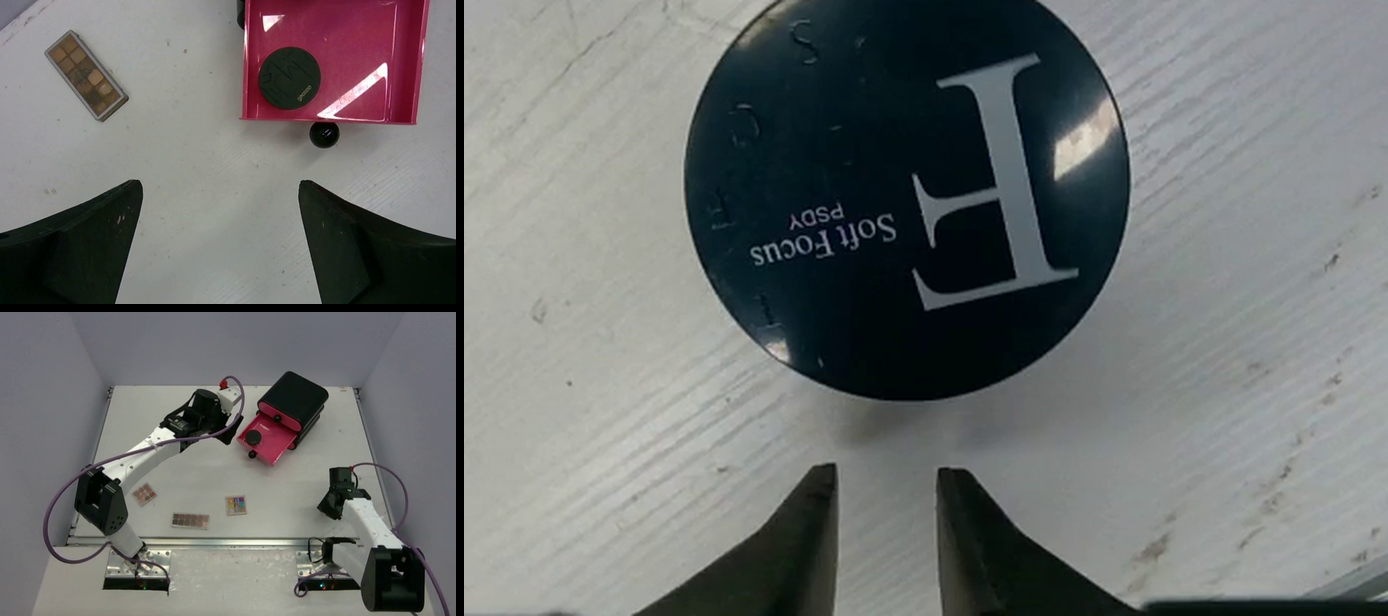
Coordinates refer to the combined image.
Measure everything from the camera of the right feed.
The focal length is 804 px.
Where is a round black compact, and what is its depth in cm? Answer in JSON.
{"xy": [908, 177], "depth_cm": 11.5}
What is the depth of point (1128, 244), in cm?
13.9
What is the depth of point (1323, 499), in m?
0.160
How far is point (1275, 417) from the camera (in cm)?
15.3
